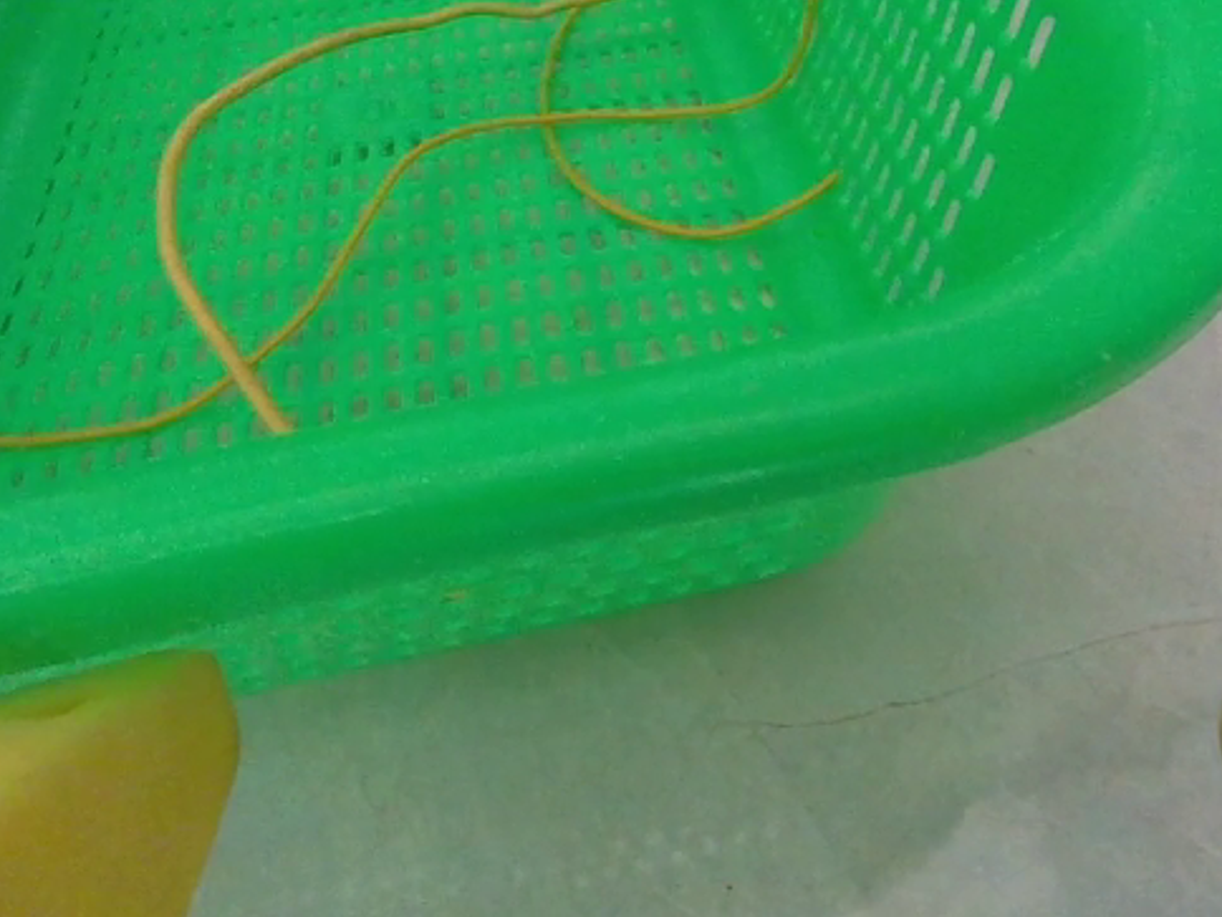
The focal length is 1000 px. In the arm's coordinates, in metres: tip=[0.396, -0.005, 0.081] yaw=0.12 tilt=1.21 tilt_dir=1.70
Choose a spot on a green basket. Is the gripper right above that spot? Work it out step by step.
Green basket: pixel (566, 415)
Where the gripper would land: (743, 890)
Offset right in the picture ~ -0.012 m
Offset up in the picture ~ 0.011 m
Picture right, in the arm's axes = (cos(yaw), sin(yaw)) = (cos(0.12), sin(0.12)) = (0.993, 0.120)
Picture up, in the arm's axes = (-sin(yaw), cos(yaw)) = (-0.120, 0.993)
Move = offset right * picture right + offset up * picture up = -0.012 * (0.993, 0.120) + 0.011 * (-0.120, 0.993) = (-0.013, 0.009) m
Goal = tip + move = (0.396, -0.005) + (-0.013, 0.009) = (0.383, 0.004) m
Length of the move = sqrt((-0.013)**2 + 0.009**2) = 0.016 m
Lined up (within 0.02 m)? 0.016 < 0.02, so yes
